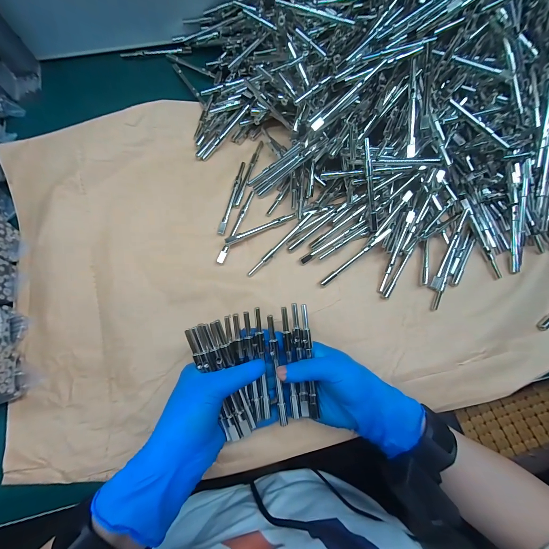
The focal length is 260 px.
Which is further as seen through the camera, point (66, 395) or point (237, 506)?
point (237, 506)

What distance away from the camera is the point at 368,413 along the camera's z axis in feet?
0.835

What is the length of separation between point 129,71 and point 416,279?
21.63 inches

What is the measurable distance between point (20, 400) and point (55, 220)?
21.0 cm

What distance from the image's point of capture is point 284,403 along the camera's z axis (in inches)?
10.41

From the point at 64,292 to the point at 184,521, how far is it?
31.5 centimetres

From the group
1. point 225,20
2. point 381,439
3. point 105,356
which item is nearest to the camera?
point 381,439

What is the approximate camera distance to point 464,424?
563 millimetres

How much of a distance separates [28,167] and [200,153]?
0.711 ft

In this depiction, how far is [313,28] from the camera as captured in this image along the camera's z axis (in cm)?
33.5

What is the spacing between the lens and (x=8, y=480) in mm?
255

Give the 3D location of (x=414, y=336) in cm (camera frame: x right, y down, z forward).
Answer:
(17.1, 7.6, 31.6)

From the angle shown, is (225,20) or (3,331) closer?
(3,331)

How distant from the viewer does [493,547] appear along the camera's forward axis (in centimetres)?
25.8

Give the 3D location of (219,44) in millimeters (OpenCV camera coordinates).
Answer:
(-89, -371, 417)

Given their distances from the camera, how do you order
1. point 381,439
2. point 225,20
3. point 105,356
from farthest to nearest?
1. point 225,20
2. point 105,356
3. point 381,439

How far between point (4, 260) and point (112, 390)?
205 mm

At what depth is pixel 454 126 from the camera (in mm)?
328

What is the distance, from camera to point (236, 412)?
0.246 metres

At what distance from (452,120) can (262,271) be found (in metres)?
0.308

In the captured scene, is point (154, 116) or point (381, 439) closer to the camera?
point (381, 439)

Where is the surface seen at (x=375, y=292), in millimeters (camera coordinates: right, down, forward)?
(129, 23, 330)
